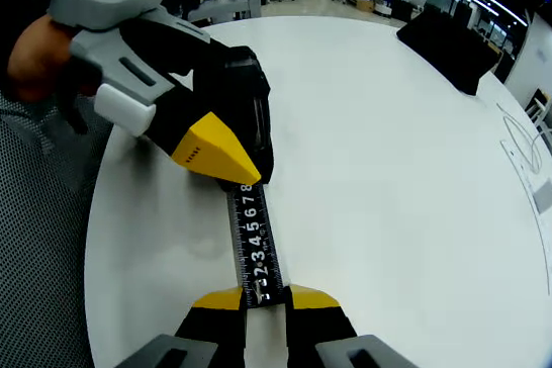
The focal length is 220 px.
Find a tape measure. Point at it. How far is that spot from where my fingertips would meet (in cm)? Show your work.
Where the fingertips would meet: at (266, 284), depth ≈ 12.5 cm
Tape measure: at (255, 252), depth ≈ 12.4 cm
Forward = object depth − fingertip depth = 12.4 − 12.5 = -0.1 cm
Right of the fingertips ≈ -0.7 cm
Down from the fingertips ≈ -2.3 cm
Straight-line distance = √(forward² + right² + down²) = √((-0.1)² + (-0.7)² + (-2.3)²) = 2.4 cm
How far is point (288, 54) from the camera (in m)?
0.27
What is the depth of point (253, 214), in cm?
14.0
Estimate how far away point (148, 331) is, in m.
0.11
